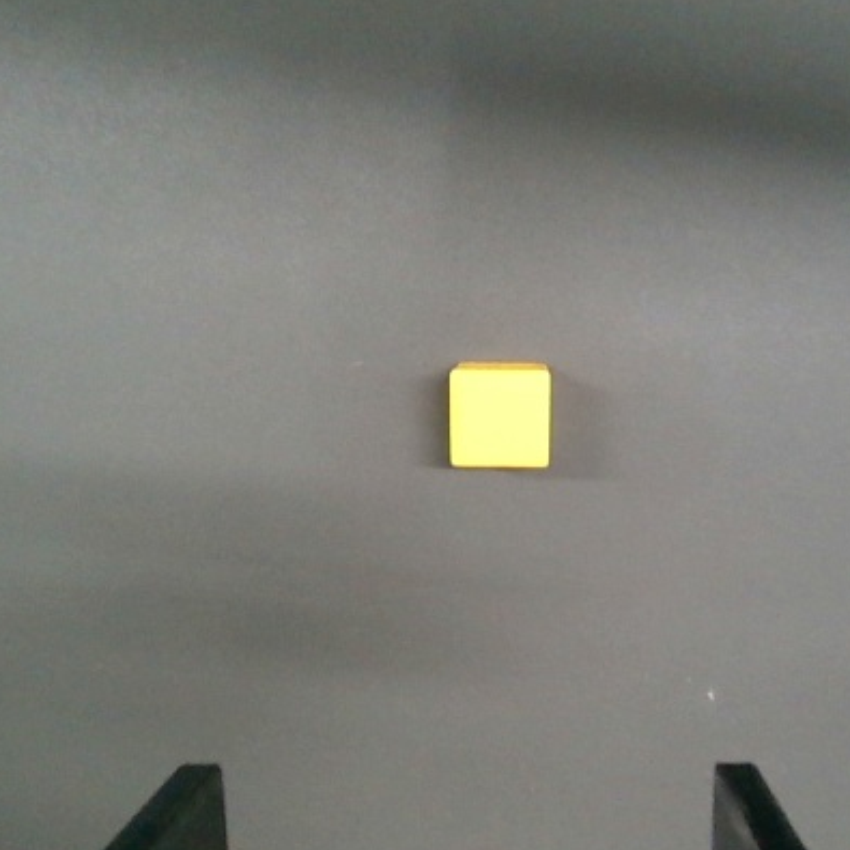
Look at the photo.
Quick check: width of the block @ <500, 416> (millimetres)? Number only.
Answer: 53
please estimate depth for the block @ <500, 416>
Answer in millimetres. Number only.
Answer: 425
